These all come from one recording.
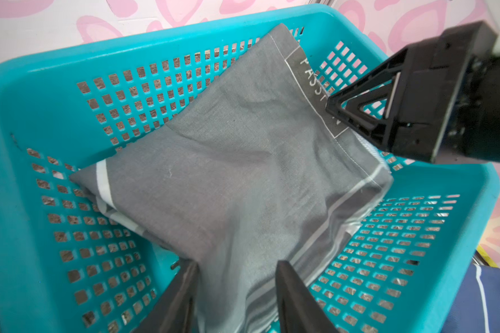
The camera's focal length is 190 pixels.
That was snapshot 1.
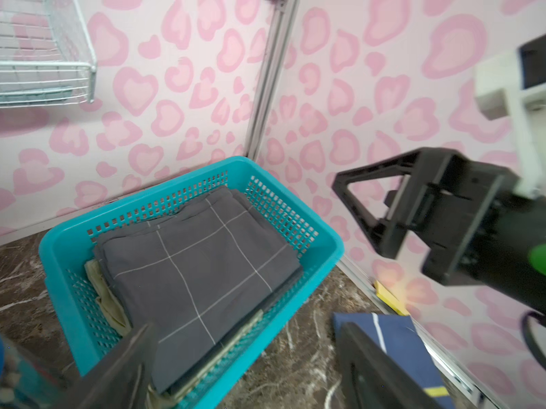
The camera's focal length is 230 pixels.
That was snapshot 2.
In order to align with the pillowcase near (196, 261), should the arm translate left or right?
Left.
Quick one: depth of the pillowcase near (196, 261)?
300 mm.
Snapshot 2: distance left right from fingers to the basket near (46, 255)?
Left 223 mm.
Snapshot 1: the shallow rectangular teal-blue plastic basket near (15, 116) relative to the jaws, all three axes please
Left 135 mm / up 59 mm / forward 52 mm.
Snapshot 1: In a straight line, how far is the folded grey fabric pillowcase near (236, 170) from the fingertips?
101 mm.
